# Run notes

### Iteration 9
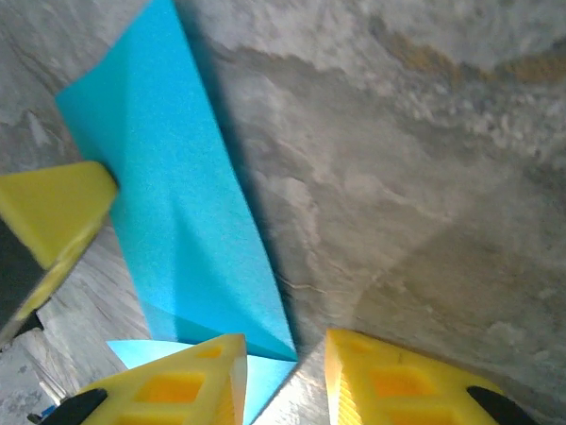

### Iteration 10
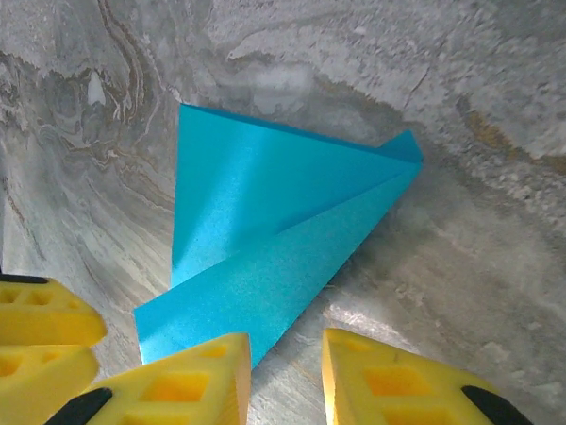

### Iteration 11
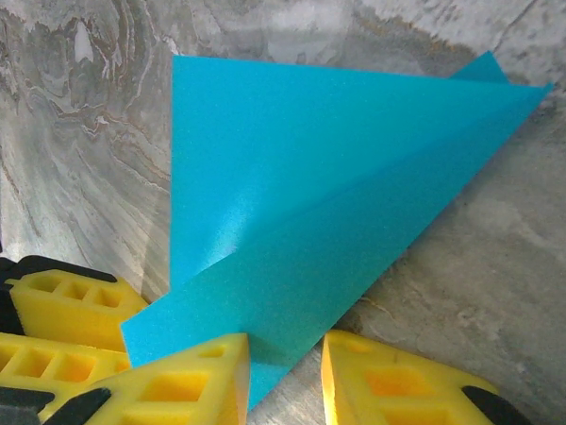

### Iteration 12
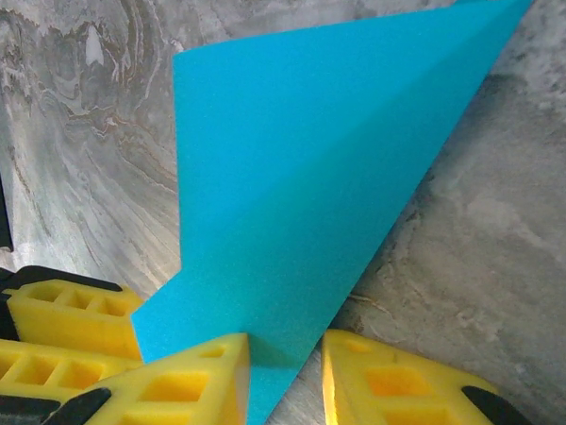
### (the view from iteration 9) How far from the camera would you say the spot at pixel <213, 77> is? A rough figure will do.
9 cm

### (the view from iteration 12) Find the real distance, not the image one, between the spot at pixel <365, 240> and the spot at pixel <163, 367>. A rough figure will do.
5 cm

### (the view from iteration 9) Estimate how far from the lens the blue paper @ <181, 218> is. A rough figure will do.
12 cm

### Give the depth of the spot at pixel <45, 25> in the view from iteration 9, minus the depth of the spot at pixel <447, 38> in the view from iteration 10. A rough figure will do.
5 cm

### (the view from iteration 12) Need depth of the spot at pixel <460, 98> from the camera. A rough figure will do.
6 cm

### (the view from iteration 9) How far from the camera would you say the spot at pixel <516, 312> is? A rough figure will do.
6 cm

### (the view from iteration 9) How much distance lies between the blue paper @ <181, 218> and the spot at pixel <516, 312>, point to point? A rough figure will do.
10 cm

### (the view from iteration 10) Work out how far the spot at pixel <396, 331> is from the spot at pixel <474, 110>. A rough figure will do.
6 cm

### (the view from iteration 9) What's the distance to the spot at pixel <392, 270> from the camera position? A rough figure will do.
8 cm

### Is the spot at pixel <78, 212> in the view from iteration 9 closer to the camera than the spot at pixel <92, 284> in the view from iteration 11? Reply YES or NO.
YES

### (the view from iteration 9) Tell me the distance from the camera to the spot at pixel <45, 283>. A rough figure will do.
13 cm

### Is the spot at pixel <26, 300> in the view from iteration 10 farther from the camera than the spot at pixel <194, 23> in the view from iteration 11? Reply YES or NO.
YES

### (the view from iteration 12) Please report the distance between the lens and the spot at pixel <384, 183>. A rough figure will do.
7 cm

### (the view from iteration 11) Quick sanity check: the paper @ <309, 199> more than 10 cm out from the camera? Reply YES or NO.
NO

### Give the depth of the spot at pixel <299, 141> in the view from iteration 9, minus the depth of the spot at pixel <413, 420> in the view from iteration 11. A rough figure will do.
2 cm

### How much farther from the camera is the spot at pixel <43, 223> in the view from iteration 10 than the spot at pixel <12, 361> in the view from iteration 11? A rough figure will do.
17 cm

